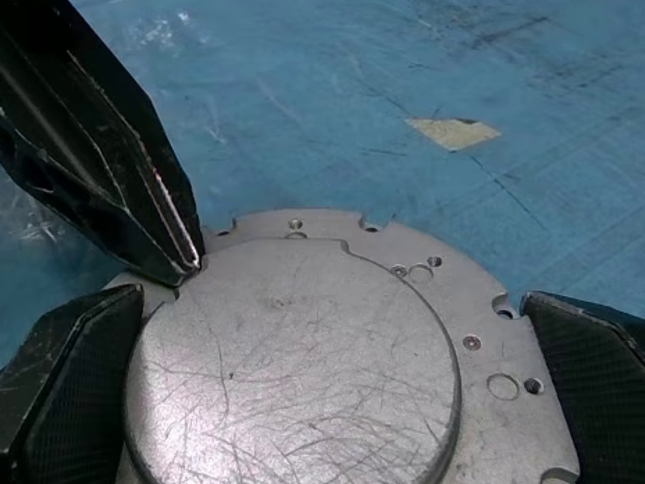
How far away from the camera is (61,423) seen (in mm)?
63

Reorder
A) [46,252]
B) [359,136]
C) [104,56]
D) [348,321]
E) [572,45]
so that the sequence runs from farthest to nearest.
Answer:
[572,45] > [359,136] > [46,252] > [104,56] > [348,321]

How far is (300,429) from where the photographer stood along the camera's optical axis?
7.8cm

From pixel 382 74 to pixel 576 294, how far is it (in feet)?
0.46

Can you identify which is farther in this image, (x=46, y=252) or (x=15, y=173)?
(x=46, y=252)

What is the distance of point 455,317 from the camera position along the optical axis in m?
0.10

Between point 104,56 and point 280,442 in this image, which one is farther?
point 104,56

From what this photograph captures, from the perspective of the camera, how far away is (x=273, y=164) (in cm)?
20.8

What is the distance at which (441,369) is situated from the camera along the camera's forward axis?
3.38 inches

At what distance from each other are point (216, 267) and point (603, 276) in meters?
0.13

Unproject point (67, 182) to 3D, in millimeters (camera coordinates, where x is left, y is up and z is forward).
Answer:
(48, 11, 99)

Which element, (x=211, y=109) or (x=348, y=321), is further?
(x=211, y=109)

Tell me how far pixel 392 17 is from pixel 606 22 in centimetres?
11.2

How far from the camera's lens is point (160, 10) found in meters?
0.31

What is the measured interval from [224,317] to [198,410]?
0.02m

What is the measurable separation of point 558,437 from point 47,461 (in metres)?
0.07

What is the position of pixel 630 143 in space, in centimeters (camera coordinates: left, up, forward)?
(-11.9, 3.8, 22.6)

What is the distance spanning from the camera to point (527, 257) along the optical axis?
17.7 centimetres

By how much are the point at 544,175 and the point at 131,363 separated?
0.17 meters

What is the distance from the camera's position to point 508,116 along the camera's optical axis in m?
0.24

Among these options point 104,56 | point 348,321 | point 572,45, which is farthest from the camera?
point 572,45

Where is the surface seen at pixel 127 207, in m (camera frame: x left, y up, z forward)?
(0.037, 0.006, 0.100)

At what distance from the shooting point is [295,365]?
86 millimetres
